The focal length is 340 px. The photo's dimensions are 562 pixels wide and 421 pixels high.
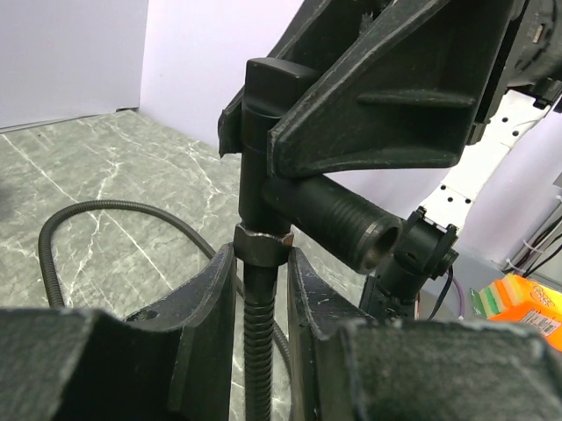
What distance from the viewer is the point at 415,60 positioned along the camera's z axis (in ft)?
0.38

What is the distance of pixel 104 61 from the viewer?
2.595ft

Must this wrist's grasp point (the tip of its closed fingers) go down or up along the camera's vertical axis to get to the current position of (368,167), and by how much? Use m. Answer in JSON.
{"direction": "up", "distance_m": 0.033}

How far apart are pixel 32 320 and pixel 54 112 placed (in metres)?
0.88

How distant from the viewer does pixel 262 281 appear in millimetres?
102

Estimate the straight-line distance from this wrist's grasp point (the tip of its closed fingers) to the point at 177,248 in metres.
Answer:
0.39

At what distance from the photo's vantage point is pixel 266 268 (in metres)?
0.11

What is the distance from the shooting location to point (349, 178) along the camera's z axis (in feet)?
2.68

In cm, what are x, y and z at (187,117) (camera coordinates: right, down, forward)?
(-24.3, -25.0, 90.4)

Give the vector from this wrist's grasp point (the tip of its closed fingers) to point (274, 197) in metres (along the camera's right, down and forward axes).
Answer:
(0.004, -0.023, -0.033)

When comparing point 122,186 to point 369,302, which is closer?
point 369,302

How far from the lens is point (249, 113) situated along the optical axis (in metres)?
0.11

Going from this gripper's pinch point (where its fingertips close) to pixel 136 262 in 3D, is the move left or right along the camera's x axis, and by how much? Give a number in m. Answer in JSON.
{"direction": "left", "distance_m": 0.188}

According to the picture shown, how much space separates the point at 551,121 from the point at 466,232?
0.892ft

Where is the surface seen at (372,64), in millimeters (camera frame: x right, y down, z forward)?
(28, -45, 104)

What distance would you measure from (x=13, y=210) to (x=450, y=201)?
60.8 centimetres

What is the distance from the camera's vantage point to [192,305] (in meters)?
0.08

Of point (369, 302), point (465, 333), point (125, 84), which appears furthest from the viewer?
point (125, 84)

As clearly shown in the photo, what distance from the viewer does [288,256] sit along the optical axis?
135mm

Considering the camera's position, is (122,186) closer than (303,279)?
No

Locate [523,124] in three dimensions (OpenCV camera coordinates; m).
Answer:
(0.306, -0.110, 0.426)

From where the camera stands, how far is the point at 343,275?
572 mm

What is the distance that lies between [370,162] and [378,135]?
11 mm

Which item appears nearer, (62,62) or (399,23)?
(399,23)

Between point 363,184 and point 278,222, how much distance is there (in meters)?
0.72

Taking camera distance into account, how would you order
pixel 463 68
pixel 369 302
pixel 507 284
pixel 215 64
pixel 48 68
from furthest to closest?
pixel 215 64
pixel 48 68
pixel 507 284
pixel 369 302
pixel 463 68

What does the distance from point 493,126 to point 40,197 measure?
650 millimetres
